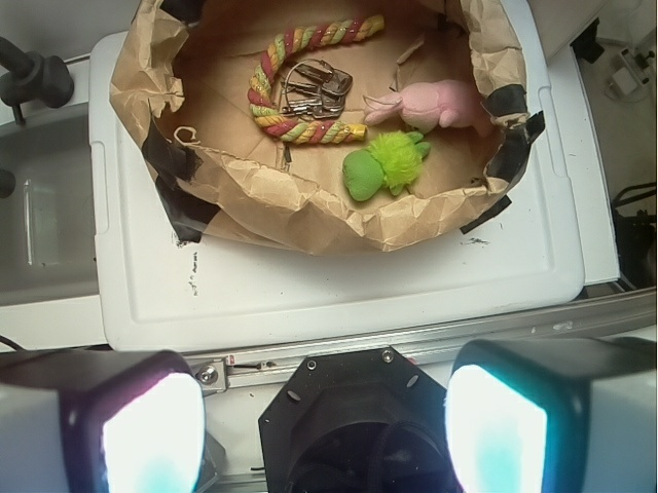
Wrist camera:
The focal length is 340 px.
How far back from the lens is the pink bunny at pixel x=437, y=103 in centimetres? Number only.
25.1
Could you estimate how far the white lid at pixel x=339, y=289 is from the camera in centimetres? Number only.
30.1
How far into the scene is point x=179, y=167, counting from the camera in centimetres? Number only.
20.2
